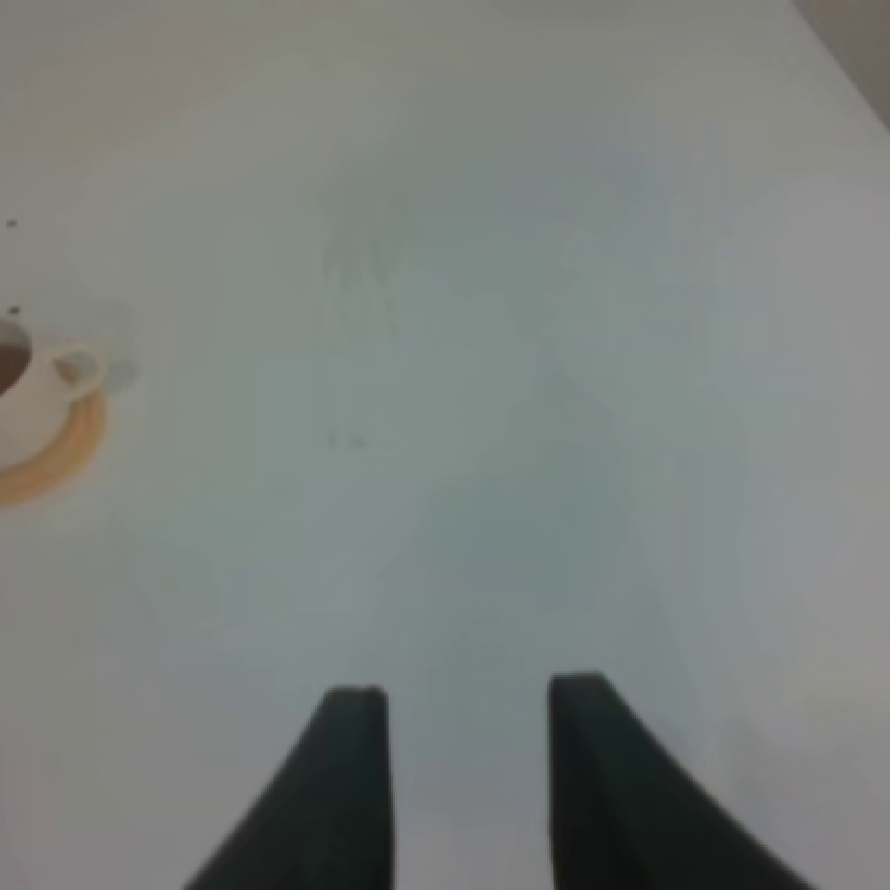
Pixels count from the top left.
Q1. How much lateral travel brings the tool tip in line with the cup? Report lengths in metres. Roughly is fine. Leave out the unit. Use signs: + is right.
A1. -0.16

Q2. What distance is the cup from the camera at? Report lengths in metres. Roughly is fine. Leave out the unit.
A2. 0.45

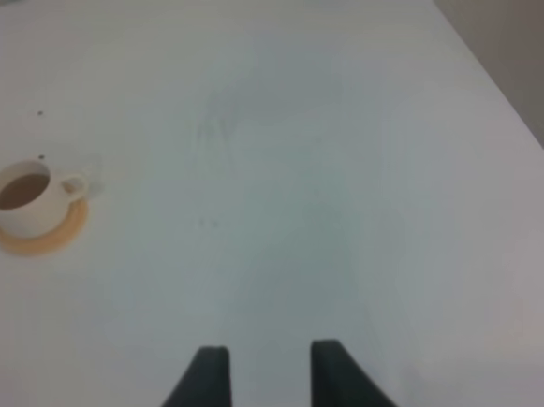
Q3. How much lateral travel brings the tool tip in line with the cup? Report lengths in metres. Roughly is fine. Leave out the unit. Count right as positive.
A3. -0.17

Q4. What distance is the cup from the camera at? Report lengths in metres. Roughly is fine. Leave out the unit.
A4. 0.47

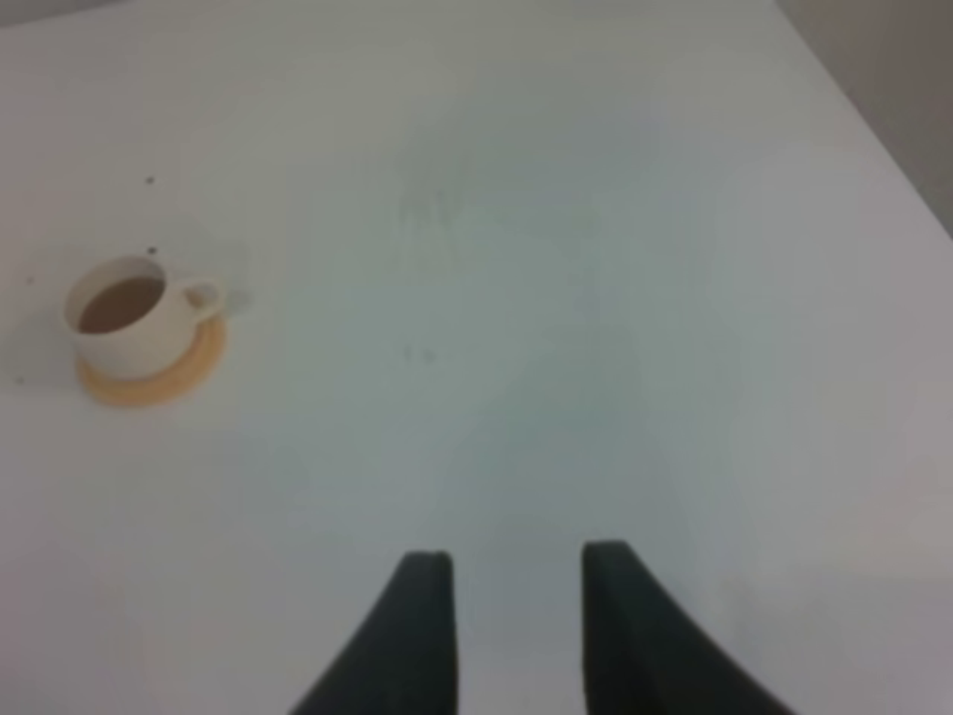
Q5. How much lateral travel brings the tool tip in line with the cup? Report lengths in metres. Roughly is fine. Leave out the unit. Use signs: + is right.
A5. -0.17

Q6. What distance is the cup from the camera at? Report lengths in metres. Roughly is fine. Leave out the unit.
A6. 0.47

